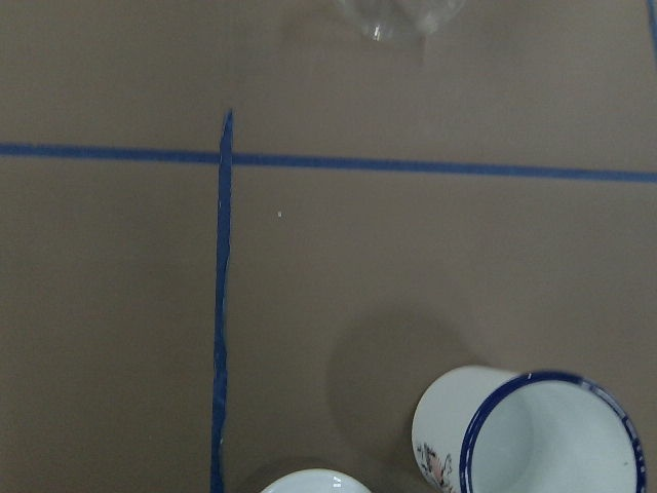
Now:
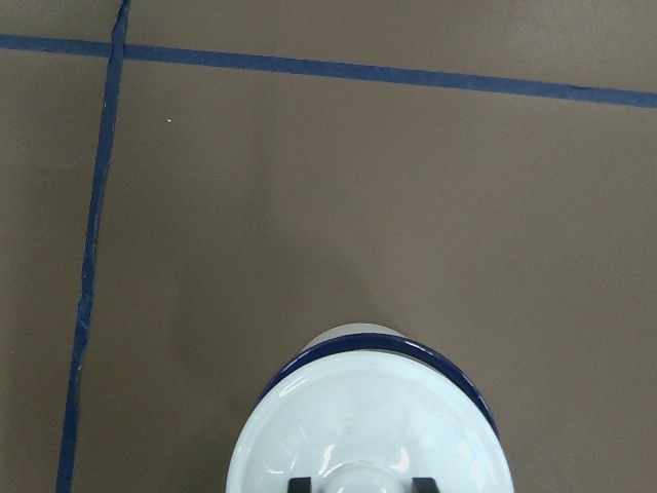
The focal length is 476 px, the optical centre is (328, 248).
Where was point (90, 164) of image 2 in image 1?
[213, 258]
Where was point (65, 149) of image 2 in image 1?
[188, 246]
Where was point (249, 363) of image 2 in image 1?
[369, 414]
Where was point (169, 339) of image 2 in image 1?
[299, 403]
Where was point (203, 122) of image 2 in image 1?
[308, 215]
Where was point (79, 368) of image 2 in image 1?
[221, 441]
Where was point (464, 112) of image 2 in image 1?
[509, 193]
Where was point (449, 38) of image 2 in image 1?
[490, 138]
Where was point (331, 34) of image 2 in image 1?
[402, 138]
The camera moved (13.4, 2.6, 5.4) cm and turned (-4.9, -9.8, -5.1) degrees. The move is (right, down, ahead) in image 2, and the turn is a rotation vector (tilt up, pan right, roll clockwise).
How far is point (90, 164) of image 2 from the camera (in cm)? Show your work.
Same point in image 1: (213, 258)
Lens distortion: small
Corrected for the turn = (213, 258) rotated by (4.9, 9.8, 5.1) degrees = (298, 211)
Disparity in x = 298 - 90 = 208 px
Pixels from centre = 298 - 328 = -30 px
Depth = (focal length × move right - pixels from centre × move ahead) / disparity = (476 × 13.4 - (-30) × 5.4) / 208 = (6378.4 - (-162)) / 208 = 6540.4 / 208 = 31.4 cm
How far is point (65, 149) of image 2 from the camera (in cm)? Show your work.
Same point in image 1: (188, 246)
Lens distortion: small
Corrected for the turn = (188, 246) rotated by (4.9, 9.8, 5.1) degrees = (275, 197)
Disparity in x = 275 - 65 = 210 px
Pixels from centre = 275 - 328 = -53 px
Depth = (focal length × move right - pixels from centre × move ahead) / disparity = (476 × 13.4 - (-53) × 5.4) / 210 = (6378.4 - (-286.2)) / 210 = 6664.6 / 210 = 31.7 cm
